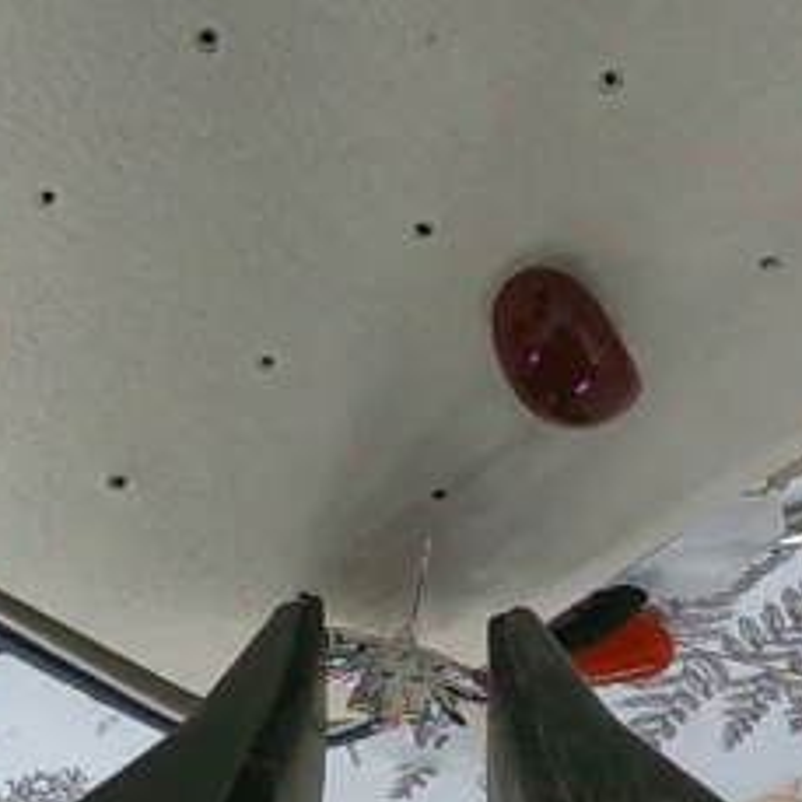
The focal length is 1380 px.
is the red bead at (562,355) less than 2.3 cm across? yes
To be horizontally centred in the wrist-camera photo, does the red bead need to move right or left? left
